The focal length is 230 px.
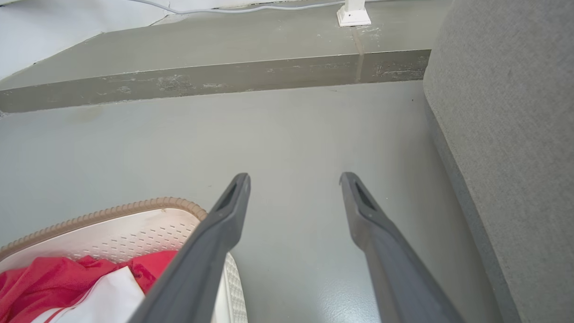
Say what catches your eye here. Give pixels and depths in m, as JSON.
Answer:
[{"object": "low step", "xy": [221, 80], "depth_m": 0.527}]

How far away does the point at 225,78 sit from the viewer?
523 millimetres

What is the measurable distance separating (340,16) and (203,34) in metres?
0.35

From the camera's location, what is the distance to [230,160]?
44.0cm

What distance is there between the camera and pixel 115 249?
0.27 metres

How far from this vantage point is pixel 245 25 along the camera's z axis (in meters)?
0.59

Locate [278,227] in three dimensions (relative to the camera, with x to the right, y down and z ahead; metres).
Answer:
(-0.013, 0.102, 0.356)

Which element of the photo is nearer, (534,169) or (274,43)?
(534,169)

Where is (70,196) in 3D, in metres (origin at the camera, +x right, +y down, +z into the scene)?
(-0.425, 0.068, 0.434)

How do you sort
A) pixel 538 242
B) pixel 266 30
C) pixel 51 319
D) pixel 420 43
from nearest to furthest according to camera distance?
pixel 538 242, pixel 51 319, pixel 420 43, pixel 266 30

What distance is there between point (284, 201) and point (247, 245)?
0.292 ft

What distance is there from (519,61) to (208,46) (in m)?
0.56

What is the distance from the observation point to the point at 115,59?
22.21 inches

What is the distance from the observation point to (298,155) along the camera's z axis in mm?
429

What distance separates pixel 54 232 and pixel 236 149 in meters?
0.28

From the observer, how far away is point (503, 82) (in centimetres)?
19.3

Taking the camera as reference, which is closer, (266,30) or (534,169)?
(534,169)

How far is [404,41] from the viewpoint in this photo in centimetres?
48.0
